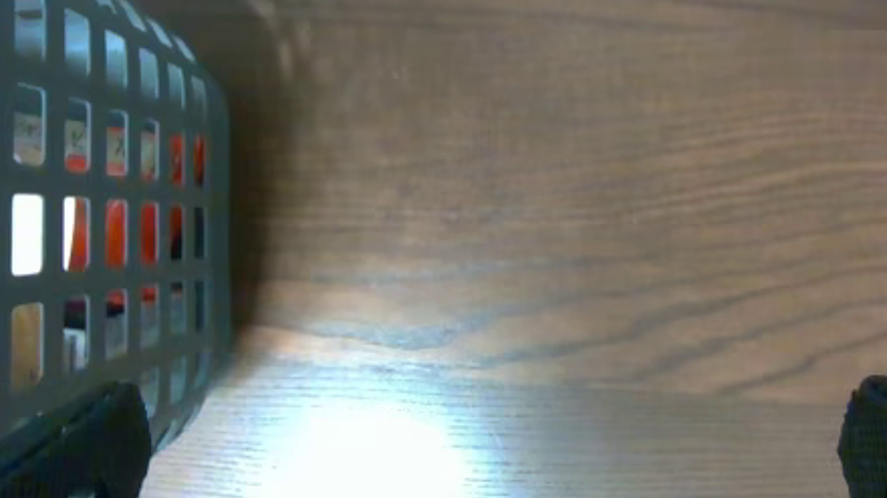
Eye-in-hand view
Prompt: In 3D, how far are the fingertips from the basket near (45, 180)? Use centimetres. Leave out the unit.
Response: 19.8

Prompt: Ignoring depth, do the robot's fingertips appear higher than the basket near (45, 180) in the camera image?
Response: no

